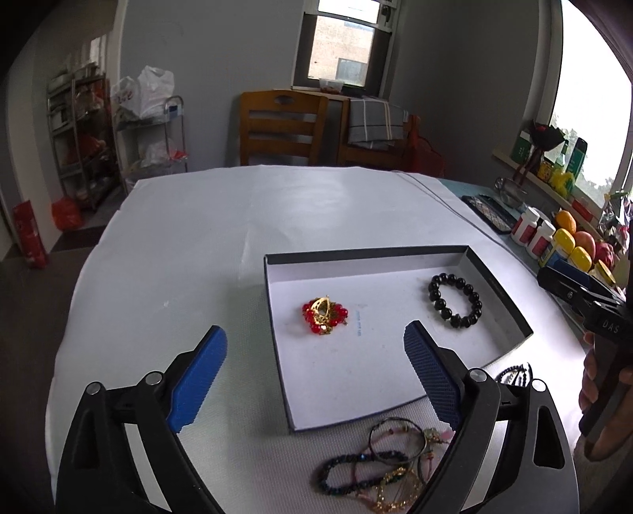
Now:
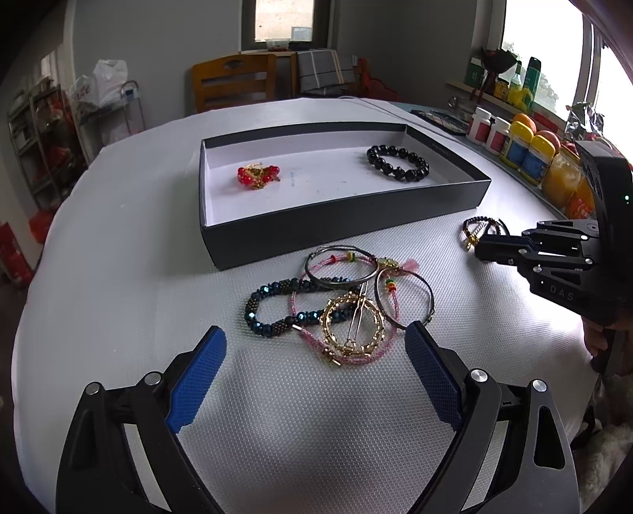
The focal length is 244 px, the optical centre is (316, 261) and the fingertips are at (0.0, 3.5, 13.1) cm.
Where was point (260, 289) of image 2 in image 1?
[331, 461]
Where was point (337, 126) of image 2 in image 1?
[402, 251]
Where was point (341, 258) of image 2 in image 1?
[397, 430]
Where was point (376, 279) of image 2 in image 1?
[422, 453]
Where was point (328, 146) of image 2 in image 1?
[391, 269]
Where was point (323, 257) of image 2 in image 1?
[382, 429]
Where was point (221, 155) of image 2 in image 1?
[283, 272]
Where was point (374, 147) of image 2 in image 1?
[436, 277]
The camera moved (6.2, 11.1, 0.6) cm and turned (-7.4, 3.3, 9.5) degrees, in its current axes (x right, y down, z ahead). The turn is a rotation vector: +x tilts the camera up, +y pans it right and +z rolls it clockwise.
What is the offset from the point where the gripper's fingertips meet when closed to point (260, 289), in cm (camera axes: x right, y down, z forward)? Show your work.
In image 1: (331, 461)
Lens distortion: too large to triangulate
Estimated depth ≈ 15.0 cm
Right of the camera = (x - centre x) · depth / focal length = (260 - 316) · 15.0 / 244 = -3.4 cm
Down from the camera = (y - centre y) · depth / focal length = (289 - 261) · 15.0 / 244 = 1.7 cm
From the fingertips = (right, down, depth) - fingertips = (-3.4, 1.7, 15.0) - (0.0, 3.5, 13.1) = (-3.4, -1.8, 1.9) cm
If I closed now, would that point be between the fingertips? no
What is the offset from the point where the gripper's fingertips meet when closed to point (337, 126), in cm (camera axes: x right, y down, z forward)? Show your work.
In image 1: (402, 251)
Lens distortion: too large to triangulate
Estimated depth ≈ 28.6 cm
Right of the camera ≈ 2.7 cm
Down from the camera ≈ -17.7 cm
From the fingertips = (right, down, depth) - fingertips = (2.7, -17.7, 28.6) - (0.0, 3.5, 13.1) = (2.7, -21.2, 15.5) cm
If I closed now, would that point be between the fingertips? no
